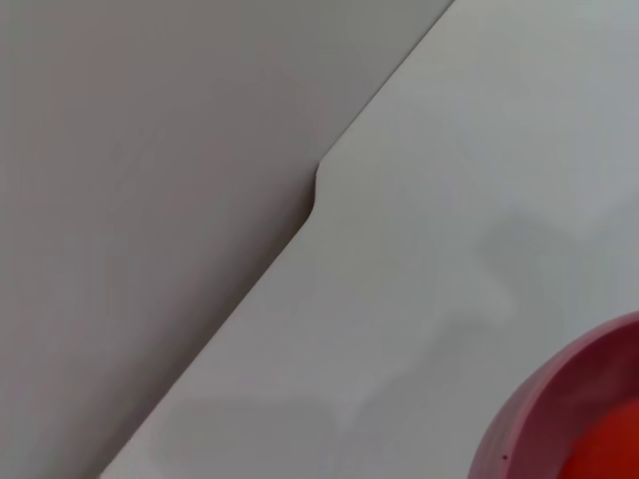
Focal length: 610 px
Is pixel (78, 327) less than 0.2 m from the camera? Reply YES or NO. NO
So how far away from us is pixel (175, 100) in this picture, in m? 0.320
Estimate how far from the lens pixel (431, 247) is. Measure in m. 0.411
